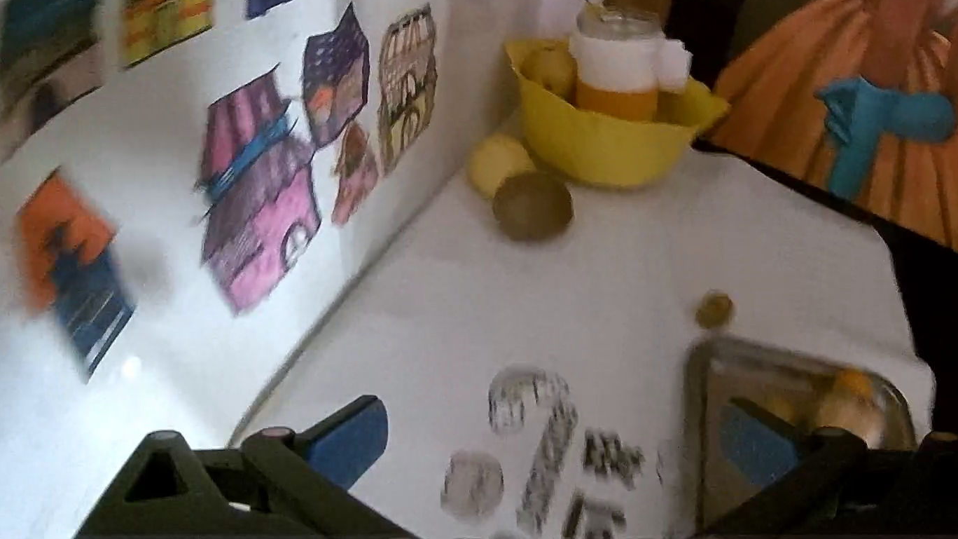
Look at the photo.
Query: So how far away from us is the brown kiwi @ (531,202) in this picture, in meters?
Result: 0.401 m
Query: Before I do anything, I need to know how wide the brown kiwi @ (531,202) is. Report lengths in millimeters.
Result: 62 mm
